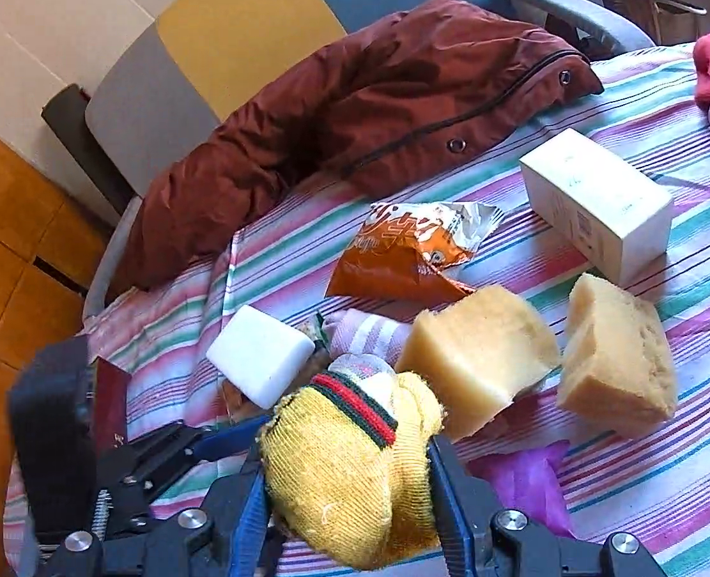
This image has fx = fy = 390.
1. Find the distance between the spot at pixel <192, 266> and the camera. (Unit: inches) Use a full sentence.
Relative to the camera, the spot at pixel <192, 266> sits at a depth of 19 inches.
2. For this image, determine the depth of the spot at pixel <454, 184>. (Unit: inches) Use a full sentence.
The distance from the camera to the spot at pixel <454, 184> is 13 inches.
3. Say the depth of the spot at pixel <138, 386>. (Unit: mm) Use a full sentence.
Looking through the camera, the spot at pixel <138, 386> is about 405 millimetres away.
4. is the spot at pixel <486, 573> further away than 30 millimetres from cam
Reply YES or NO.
YES
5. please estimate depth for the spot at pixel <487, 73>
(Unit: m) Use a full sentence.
Relative to the camera, the spot at pixel <487, 73> sits at a depth of 0.31 metres.
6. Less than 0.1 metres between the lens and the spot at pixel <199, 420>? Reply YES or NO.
NO
